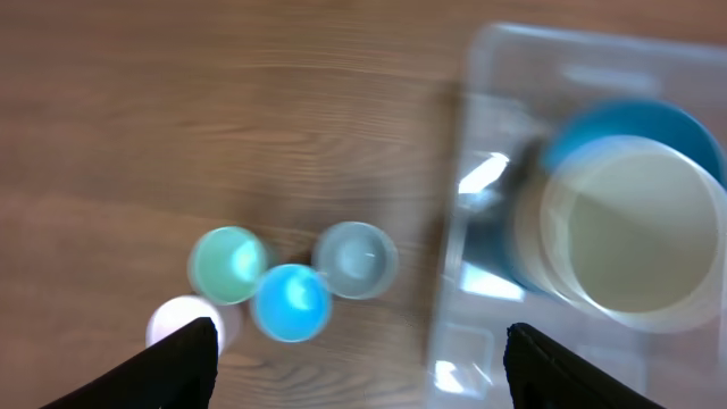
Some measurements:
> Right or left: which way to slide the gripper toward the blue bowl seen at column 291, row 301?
Left
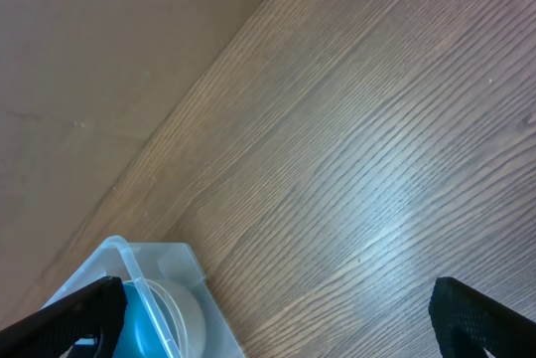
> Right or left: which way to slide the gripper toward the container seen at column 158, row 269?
Left
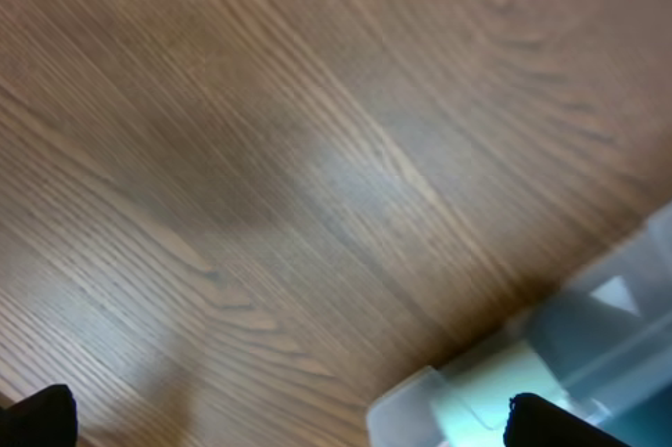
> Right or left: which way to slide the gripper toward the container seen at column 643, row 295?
Right
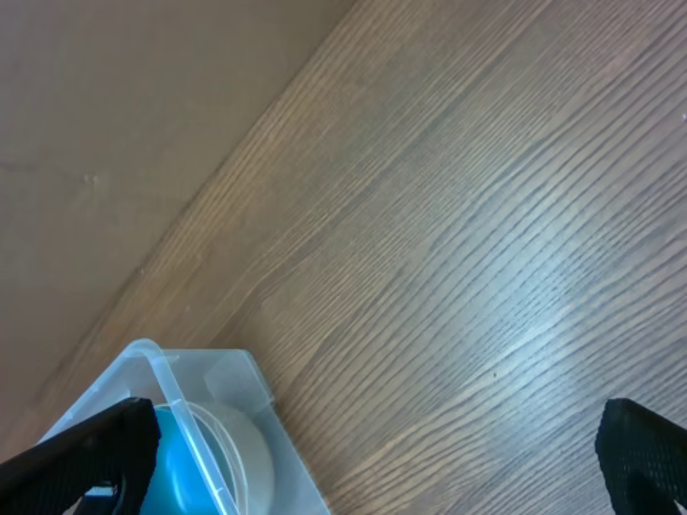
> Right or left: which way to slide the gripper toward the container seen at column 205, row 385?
Left
